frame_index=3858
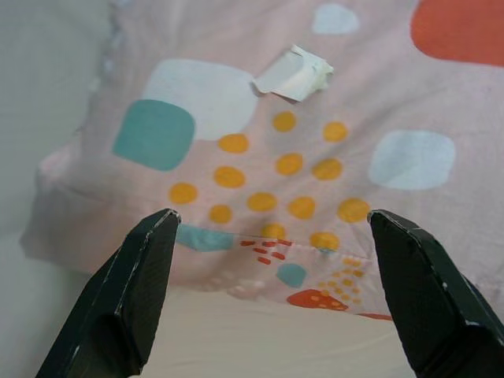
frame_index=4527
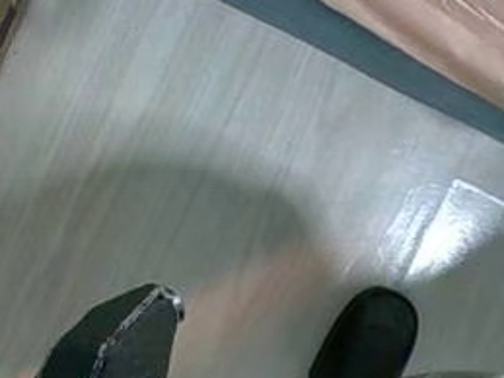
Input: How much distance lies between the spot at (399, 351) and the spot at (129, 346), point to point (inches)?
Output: 22.0 in
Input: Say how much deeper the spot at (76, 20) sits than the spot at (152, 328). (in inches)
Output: 21.1 in
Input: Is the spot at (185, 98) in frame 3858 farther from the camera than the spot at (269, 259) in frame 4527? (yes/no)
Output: no
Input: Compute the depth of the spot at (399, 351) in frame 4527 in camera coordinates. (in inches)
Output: 24.5 in
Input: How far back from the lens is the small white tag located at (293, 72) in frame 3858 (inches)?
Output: 7.7 in
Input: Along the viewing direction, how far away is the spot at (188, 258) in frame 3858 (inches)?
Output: 7.8 in
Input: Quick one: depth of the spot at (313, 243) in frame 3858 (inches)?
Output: 7.5 in
